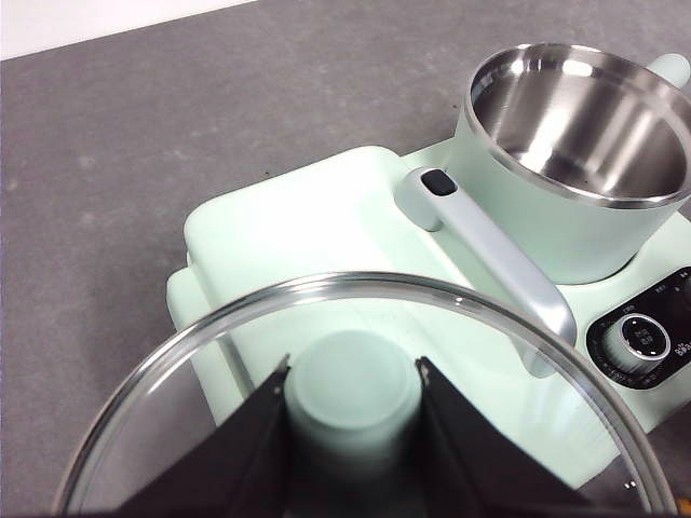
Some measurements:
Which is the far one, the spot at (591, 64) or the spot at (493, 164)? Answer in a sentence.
Comparing how far the spot at (591, 64) and the spot at (493, 164) are from the camera, the farther is the spot at (591, 64).
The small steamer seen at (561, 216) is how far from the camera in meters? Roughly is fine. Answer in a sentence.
From the lens, the small steamer seen at (561, 216) is about 0.29 m away.
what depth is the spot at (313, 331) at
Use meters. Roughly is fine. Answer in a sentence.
In this image, the depth of the spot at (313, 331) is roughly 0.19 m.
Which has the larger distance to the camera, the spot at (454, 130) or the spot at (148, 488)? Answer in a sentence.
Between the spot at (454, 130) and the spot at (148, 488), the one lying at greater depth is the spot at (454, 130).
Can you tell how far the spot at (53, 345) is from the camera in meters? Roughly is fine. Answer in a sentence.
From the viewpoint of this photo, the spot at (53, 345) is 0.35 m away.
